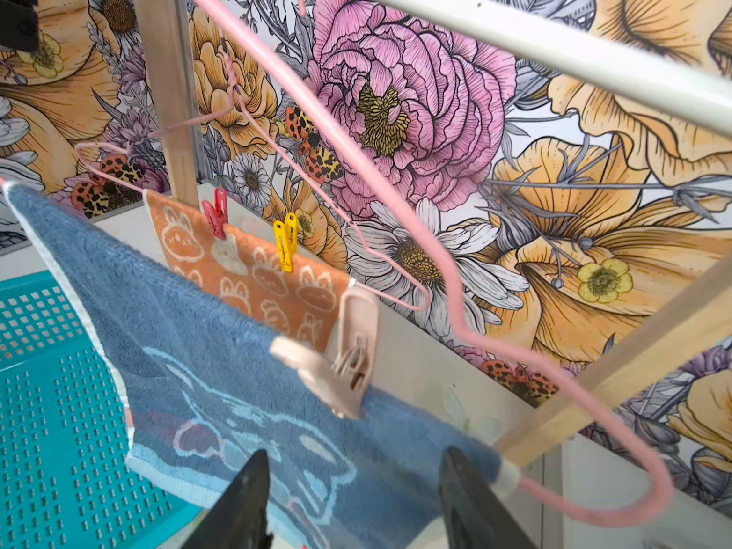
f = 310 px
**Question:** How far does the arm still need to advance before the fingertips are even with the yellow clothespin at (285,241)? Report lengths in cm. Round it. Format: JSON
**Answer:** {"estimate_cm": 24}

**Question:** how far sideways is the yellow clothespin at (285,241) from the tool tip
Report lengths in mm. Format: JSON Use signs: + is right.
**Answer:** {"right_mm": -73}

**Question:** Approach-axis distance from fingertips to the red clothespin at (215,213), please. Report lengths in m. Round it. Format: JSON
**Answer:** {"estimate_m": 0.26}

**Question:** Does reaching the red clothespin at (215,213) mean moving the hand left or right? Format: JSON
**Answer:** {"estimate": "left"}

